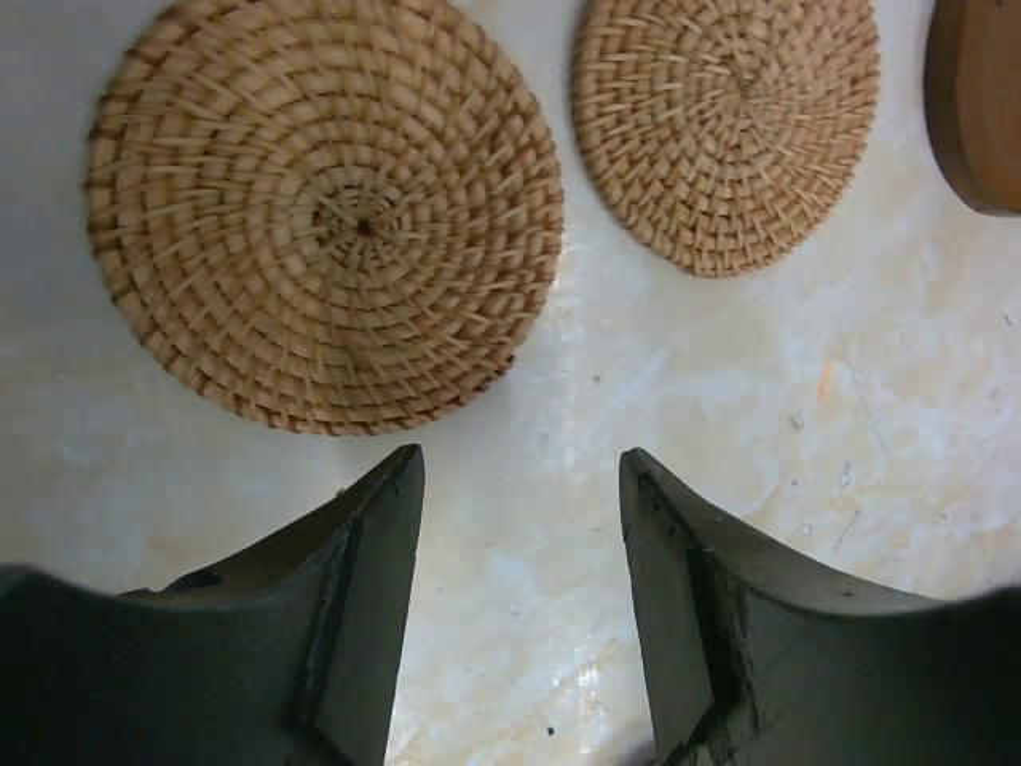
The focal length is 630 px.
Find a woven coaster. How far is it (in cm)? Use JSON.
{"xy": [324, 184], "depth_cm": 14.2}
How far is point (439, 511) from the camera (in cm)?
18.0
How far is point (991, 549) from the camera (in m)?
0.284
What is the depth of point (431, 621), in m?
0.190
